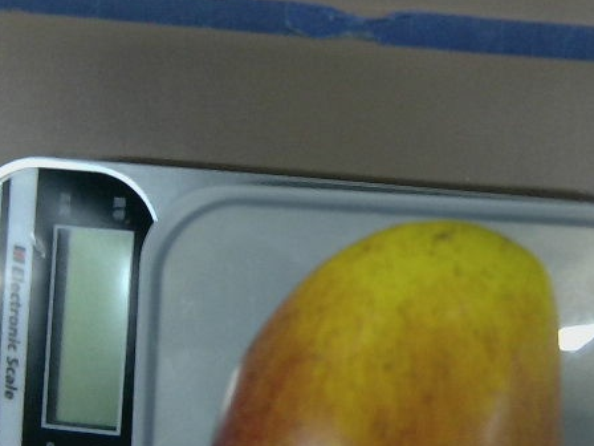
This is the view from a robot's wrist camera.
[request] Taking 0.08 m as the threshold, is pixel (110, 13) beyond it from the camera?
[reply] Yes
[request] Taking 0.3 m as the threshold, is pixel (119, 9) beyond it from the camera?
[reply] No
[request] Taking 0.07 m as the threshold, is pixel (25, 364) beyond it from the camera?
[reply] Yes
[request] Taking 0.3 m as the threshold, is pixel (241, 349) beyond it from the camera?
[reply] No
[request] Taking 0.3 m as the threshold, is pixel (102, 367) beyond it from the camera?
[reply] No
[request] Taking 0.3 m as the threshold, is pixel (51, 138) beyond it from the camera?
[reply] No
